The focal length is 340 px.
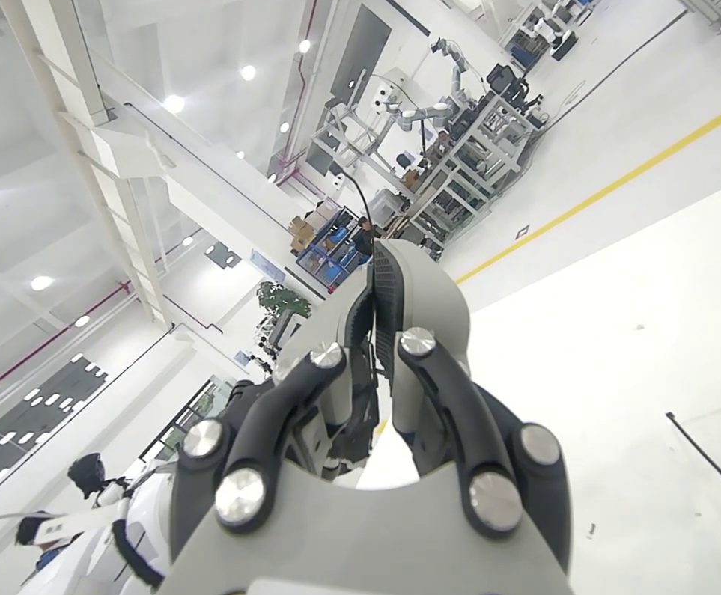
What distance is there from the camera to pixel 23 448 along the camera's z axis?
5.662 metres

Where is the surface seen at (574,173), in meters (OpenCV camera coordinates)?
(1.767, -1.033, 2.582)

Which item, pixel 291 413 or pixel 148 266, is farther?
pixel 148 266

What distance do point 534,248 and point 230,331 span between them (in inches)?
240.61

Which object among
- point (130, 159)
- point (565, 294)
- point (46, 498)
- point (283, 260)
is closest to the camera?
point (565, 294)

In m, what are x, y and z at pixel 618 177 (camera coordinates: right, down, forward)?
(1.667, -0.784, 2.016)

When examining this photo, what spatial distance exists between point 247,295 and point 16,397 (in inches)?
148.01

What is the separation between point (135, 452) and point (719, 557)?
750.1 cm

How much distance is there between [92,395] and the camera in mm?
6158

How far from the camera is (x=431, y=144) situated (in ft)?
13.850

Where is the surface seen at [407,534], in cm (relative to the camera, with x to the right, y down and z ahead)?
(0.9, 4.3, 6.6)

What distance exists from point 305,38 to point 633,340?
6901 millimetres

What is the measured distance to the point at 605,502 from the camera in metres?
0.293

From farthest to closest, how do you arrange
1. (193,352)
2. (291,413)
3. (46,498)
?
(193,352) → (46,498) → (291,413)

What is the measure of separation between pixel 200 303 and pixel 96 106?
14.428 feet

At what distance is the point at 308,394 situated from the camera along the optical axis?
0.298 feet

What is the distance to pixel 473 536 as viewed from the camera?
66 millimetres

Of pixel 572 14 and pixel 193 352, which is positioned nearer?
pixel 572 14

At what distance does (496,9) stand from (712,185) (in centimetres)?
540.5

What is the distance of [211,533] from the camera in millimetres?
68

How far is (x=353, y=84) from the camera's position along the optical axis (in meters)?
5.879

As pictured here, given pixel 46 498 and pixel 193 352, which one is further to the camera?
pixel 193 352

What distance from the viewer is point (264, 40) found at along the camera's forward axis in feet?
16.288
